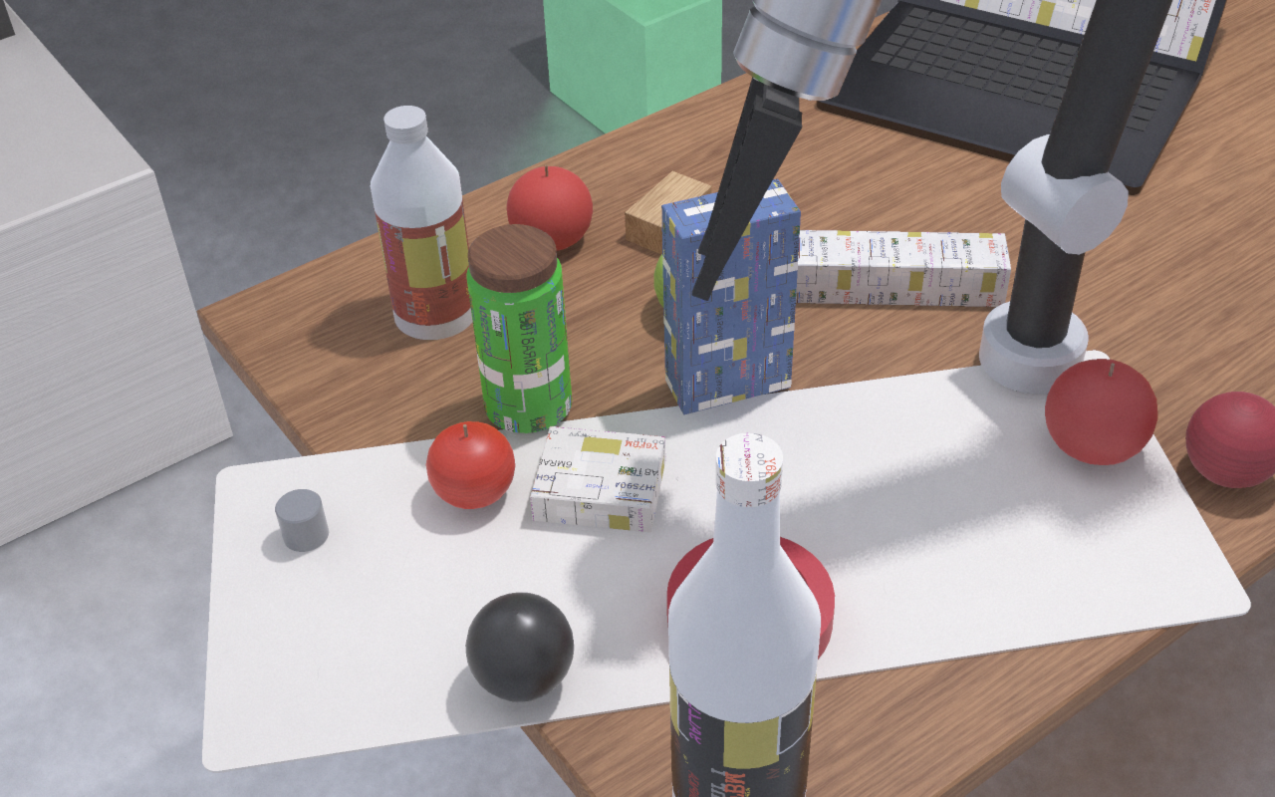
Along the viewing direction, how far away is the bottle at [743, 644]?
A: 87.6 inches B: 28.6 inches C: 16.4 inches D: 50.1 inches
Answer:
B
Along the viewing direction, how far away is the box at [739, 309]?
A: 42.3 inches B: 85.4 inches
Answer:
A
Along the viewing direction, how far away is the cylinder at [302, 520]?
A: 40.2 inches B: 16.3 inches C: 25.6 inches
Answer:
A
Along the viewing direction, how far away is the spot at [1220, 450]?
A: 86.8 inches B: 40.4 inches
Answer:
B
